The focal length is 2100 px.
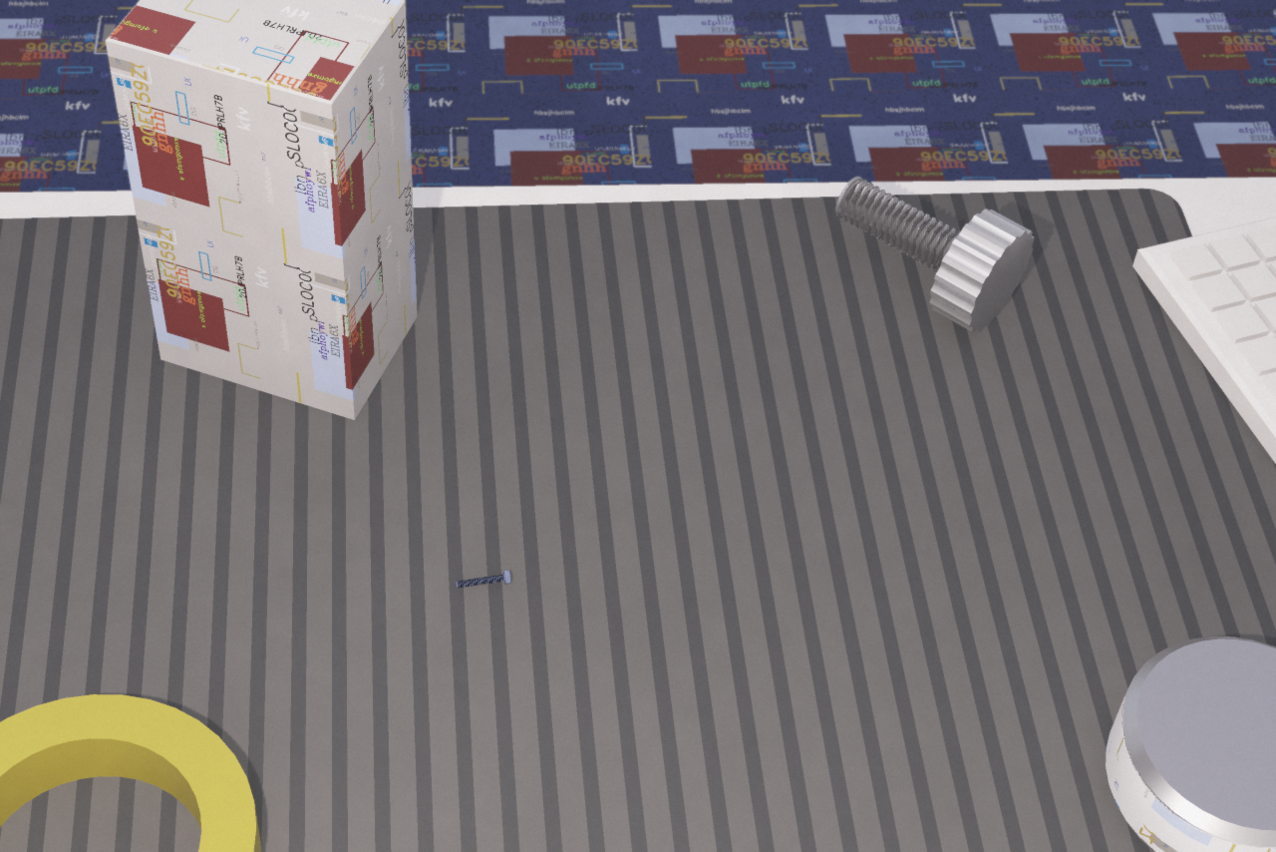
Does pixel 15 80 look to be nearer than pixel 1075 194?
No

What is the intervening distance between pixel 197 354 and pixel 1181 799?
1.353ft

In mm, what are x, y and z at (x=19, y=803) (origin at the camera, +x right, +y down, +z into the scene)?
(-210, 128, 711)

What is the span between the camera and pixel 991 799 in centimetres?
73.5

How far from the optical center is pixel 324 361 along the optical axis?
2.666 feet

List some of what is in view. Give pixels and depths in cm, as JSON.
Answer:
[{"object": "bolt", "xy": [484, 580], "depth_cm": 78.2}]

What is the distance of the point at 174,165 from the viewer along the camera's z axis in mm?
760

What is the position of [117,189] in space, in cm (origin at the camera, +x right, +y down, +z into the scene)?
(-49.5, -22.5, 199.4)

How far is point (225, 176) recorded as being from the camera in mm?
755

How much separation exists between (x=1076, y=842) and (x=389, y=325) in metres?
0.332

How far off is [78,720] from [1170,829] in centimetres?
37.0

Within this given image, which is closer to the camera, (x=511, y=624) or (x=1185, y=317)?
(x=511, y=624)

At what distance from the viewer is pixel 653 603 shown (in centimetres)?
78.3

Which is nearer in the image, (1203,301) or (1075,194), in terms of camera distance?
(1203,301)

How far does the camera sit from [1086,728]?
29.78 inches

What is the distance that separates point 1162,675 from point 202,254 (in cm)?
38.4

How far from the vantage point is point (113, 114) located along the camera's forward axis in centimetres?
206.3

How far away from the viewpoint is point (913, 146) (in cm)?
209.6
